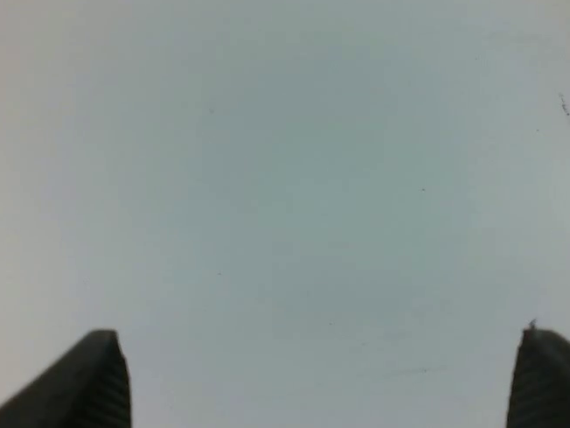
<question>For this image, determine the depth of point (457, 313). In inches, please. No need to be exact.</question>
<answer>11 in.</answer>
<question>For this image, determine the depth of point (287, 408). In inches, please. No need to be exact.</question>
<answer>10 in.</answer>
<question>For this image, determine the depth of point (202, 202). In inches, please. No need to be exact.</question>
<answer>13 in.</answer>
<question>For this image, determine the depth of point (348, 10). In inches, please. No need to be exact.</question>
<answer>17 in.</answer>
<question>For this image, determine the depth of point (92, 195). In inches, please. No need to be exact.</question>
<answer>14 in.</answer>
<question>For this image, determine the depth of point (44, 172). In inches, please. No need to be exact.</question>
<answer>15 in.</answer>
